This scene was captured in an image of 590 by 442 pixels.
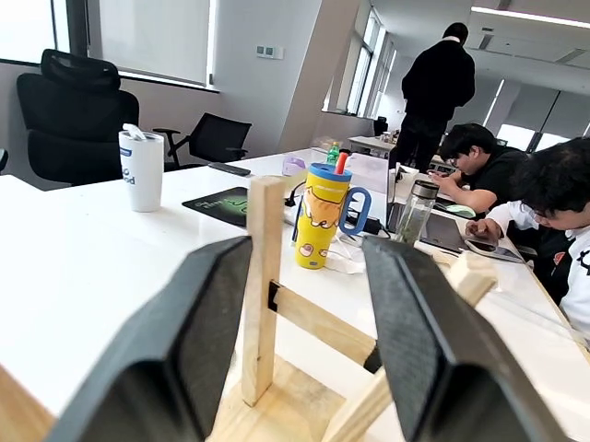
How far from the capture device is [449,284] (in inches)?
2.64

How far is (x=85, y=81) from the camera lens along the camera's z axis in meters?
1.359

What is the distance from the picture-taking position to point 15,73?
3.943ft

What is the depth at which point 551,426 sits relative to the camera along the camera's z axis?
0.042 meters

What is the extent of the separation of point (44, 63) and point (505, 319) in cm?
196.4

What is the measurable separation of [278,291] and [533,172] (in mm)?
804

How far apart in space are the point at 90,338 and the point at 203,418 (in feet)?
1.178

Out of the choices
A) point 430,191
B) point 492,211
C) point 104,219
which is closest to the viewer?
point 104,219

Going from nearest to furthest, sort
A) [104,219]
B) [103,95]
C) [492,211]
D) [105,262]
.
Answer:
[105,262] → [104,219] → [492,211] → [103,95]

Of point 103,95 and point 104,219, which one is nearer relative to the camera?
point 104,219

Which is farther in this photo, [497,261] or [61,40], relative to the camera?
[61,40]

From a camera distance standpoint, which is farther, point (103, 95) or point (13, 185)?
point (103, 95)

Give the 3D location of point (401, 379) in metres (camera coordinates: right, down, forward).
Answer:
(0.025, 0.036, 0.069)

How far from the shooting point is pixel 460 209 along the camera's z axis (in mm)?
1173

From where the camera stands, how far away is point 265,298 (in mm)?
191

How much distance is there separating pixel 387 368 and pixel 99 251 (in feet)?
1.799

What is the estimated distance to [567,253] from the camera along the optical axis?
74.6 cm

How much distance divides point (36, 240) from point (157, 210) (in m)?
0.234

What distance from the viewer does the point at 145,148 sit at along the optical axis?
592 millimetres

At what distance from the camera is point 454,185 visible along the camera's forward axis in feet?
4.563

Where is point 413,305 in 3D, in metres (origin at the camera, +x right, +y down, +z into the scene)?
(0.025, 0.016, 0.063)

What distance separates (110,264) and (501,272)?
2.966 feet

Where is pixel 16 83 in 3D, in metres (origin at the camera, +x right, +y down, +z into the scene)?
(-1.260, -0.670, 1.213)
